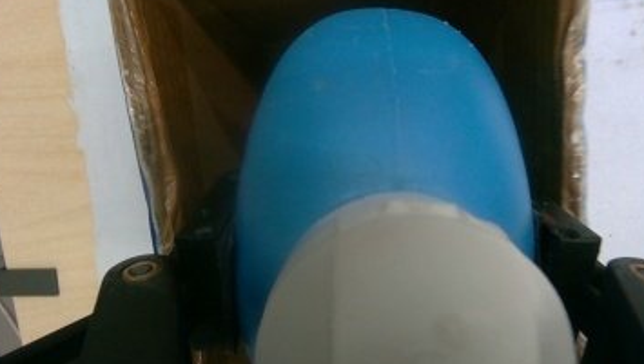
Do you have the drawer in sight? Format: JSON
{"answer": false}
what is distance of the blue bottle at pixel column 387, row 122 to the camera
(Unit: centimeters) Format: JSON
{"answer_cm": 7.2}
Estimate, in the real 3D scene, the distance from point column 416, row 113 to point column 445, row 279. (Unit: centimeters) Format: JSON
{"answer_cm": 3.3}
